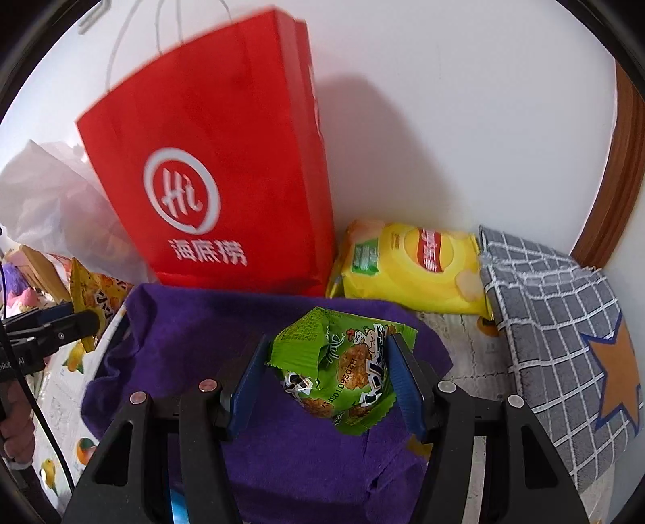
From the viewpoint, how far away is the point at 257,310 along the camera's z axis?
254 mm

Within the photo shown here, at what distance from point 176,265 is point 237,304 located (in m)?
0.087

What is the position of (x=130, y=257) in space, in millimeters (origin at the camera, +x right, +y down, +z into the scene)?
(-272, -23, 262)

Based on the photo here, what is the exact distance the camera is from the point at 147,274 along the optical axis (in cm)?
28.9

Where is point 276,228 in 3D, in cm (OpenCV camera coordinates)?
(-3.9, -3.5, 18.6)

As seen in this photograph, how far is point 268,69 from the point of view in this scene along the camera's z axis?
9.8 cm

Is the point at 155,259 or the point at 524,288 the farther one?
the point at 155,259

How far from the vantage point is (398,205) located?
0.299 metres

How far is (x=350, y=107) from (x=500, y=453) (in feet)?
0.960

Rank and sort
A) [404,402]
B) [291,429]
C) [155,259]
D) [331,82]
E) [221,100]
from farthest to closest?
[155,259], [331,82], [291,429], [221,100], [404,402]

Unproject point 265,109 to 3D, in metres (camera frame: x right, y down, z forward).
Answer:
(-0.036, -0.096, 0.118)

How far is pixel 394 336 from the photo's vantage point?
107 mm

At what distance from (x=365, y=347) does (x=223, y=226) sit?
6.05 inches

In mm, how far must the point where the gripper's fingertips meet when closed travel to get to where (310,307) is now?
112

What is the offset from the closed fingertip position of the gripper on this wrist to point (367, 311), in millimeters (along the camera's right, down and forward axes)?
(37, -2, 100)

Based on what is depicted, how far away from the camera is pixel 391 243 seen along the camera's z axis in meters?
0.262

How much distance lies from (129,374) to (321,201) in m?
0.302

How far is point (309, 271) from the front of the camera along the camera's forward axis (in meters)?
0.219

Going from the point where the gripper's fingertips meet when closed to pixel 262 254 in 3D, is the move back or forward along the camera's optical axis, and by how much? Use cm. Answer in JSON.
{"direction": "forward", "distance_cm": 8.0}

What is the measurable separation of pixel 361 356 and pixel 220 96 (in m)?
0.164

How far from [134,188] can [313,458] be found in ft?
0.943

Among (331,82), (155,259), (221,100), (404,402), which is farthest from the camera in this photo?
(155,259)

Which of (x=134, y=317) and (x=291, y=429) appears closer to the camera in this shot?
(x=291, y=429)

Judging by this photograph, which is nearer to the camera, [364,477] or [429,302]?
[364,477]

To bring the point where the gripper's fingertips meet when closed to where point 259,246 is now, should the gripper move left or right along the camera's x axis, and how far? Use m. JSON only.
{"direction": "left", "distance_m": 0.058}

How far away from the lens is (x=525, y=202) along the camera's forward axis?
10.25 inches

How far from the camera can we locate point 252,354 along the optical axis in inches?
3.73
